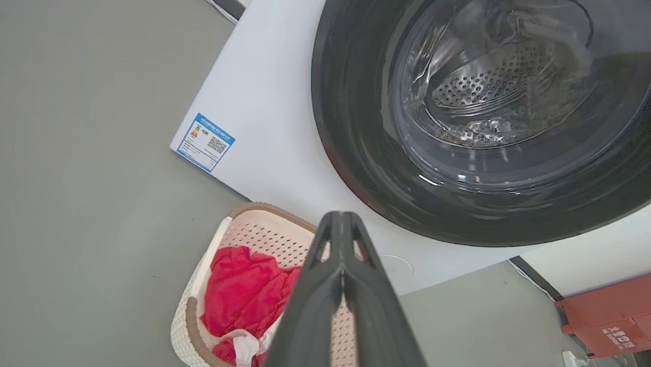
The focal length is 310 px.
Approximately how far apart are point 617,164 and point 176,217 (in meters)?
0.691

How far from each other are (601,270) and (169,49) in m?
1.921

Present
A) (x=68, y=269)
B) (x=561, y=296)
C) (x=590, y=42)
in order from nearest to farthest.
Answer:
(x=590, y=42)
(x=68, y=269)
(x=561, y=296)

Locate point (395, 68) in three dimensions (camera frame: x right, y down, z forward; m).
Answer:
(0.092, -0.150, 0.410)

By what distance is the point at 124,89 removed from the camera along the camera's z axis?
62.7cm

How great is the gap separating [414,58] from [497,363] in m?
1.009

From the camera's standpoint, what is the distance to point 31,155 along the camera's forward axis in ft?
1.548

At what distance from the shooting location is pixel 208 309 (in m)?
0.485

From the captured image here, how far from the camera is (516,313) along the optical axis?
1196 millimetres

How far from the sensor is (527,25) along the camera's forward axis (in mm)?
362

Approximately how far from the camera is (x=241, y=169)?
0.582 m

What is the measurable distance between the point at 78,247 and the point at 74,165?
13.8 centimetres

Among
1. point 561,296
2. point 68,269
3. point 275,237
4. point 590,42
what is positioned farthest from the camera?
point 561,296

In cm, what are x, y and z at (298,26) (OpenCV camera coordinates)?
(-3.3, -19.4, 39.6)

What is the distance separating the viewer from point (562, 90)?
0.401 metres

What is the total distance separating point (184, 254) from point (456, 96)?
0.496 m

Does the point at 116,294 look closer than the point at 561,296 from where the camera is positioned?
Yes

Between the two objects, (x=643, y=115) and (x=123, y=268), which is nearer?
(x=643, y=115)

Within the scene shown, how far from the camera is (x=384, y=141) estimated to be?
458 millimetres

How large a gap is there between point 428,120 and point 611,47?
0.755 feet

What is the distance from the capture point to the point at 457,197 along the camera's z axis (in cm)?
49.1

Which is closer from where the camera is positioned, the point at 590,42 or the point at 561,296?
the point at 590,42

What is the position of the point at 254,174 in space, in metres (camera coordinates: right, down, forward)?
(-0.129, -0.017, 0.583)
